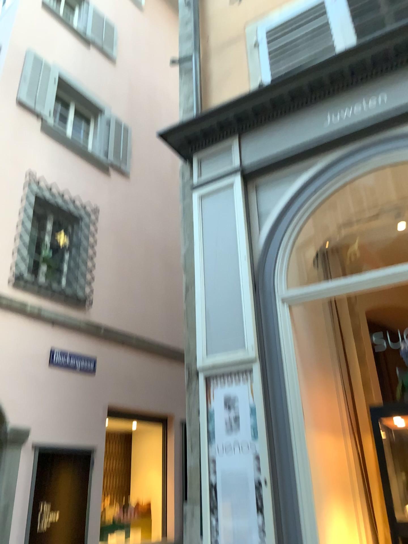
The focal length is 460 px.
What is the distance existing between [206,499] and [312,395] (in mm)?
1063

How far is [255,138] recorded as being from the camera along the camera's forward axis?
4.15 meters

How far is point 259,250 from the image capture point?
3.73m

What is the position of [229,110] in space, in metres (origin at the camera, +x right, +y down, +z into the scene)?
(0.24, -1.43, 4.19)

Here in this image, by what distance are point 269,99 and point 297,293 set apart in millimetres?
1771

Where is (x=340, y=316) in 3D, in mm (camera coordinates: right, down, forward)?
(1243, 457, 4145)

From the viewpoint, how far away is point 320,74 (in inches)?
152

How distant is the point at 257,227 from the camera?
12.6ft

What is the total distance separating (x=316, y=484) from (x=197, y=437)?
89cm

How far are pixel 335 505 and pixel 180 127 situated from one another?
3.51 metres

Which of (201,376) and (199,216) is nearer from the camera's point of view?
(201,376)

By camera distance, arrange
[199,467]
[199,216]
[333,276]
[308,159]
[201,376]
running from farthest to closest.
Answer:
1. [333,276]
2. [199,216]
3. [308,159]
4. [201,376]
5. [199,467]

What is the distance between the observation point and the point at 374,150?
3557mm

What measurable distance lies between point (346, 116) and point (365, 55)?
1.72ft

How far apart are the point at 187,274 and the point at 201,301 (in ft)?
1.41

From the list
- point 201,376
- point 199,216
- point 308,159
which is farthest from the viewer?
point 199,216

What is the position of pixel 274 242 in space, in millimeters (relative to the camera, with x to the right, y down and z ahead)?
(580, -197, 3730)

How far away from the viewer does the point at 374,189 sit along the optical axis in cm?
371

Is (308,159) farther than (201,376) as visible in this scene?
Yes

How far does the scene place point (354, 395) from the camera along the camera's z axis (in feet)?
13.0

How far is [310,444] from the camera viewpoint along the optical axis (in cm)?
315

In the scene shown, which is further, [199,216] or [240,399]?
[199,216]

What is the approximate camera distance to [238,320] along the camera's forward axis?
3.54m
